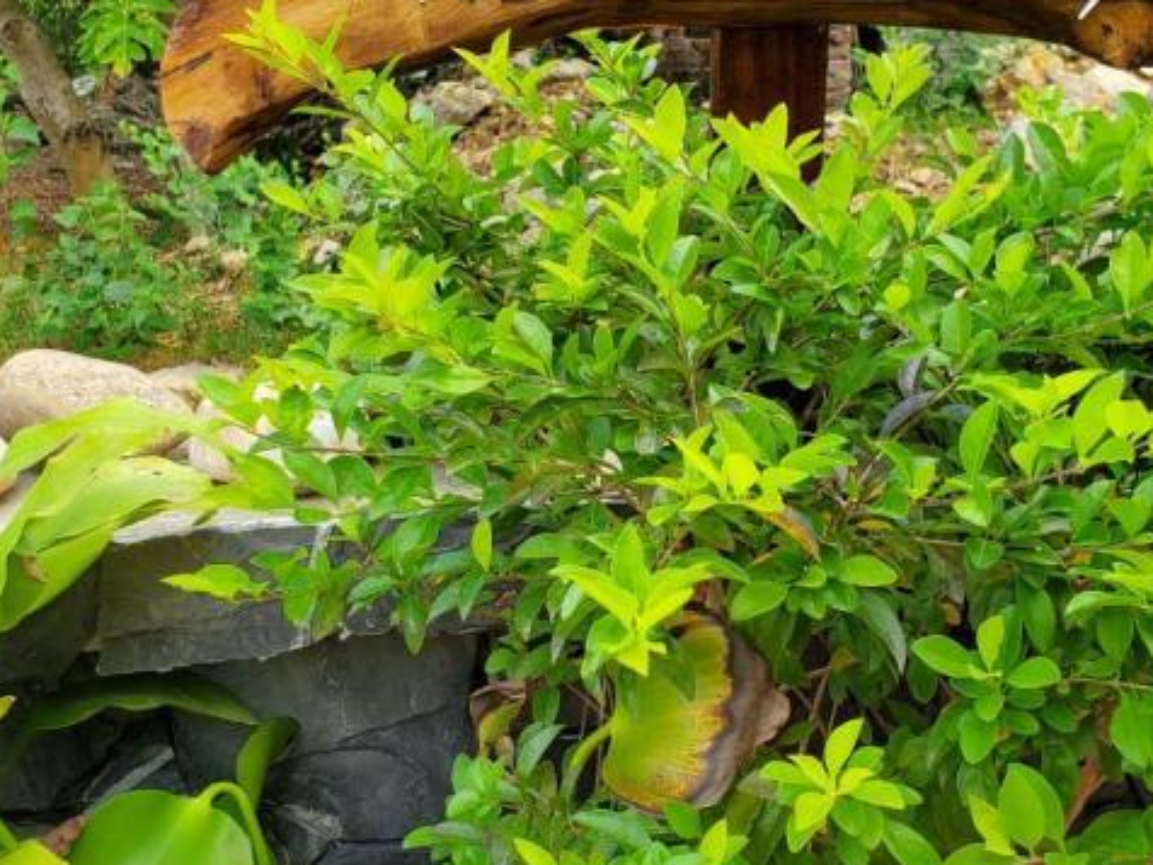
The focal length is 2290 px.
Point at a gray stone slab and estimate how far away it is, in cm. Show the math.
Position in the image: (187, 614)
Edge pixels: (98, 623), (320, 546)
Apparent span = sqrt((320 - 98)^2 + (623 - 546)^2) = 235 px
Real span ≈ 22.6 cm
Depth = focal length * real span / apparent span = 2290 * 22.6 / 235 = 220.2 cm
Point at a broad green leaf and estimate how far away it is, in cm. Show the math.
Position in the image: (691, 718)
Edge pixels: (628, 800), (747, 643)
Apparent span = sqrt((747 - 628)^2 + (800 - 643)^2) = 197 px
Real span ≈ 14.5 cm
Depth = focal length * real span / apparent span = 2290 * 14.5 / 197 = 168.6 cm
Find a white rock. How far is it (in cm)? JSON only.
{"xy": [71, 388], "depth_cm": 259.6}
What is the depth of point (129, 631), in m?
2.200
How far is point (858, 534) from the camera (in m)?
1.696
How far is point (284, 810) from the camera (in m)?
2.284
